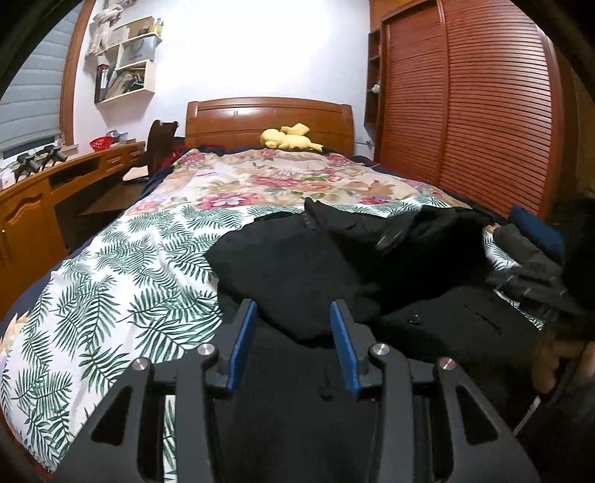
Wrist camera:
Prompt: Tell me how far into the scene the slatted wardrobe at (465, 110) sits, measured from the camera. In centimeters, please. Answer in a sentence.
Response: The slatted wardrobe at (465, 110) sits 76.2 centimeters from the camera.

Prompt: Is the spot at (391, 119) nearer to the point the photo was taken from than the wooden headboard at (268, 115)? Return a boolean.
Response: true

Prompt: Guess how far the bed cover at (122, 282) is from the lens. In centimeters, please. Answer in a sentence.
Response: The z-distance from the camera to the bed cover at (122, 282) is 30.3 centimeters.

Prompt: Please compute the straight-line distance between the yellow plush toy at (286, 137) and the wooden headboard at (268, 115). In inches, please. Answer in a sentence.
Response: The vector from the yellow plush toy at (286, 137) to the wooden headboard at (268, 115) has a length of 12.0 inches.

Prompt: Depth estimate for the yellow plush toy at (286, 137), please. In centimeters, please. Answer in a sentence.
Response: The yellow plush toy at (286, 137) has a depth from the camera of 162.5 centimeters.

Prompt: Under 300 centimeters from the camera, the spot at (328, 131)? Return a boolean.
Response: true

